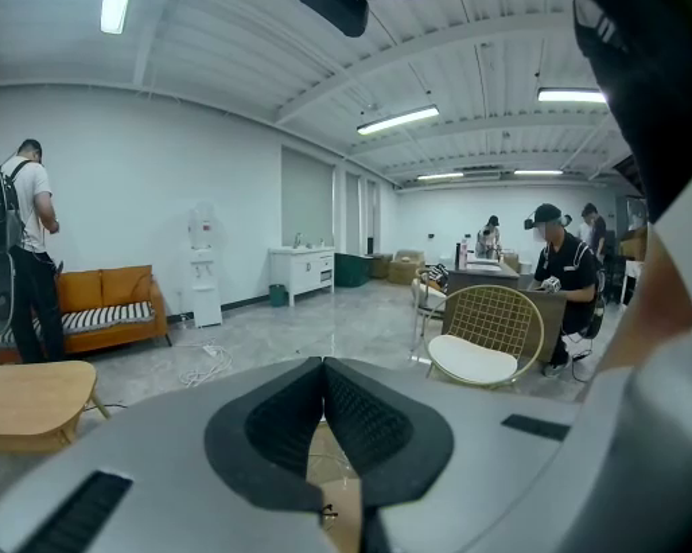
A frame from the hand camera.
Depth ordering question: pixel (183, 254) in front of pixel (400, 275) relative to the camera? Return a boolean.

true

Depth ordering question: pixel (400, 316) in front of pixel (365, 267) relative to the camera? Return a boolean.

true

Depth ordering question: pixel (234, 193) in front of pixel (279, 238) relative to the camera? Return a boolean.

true

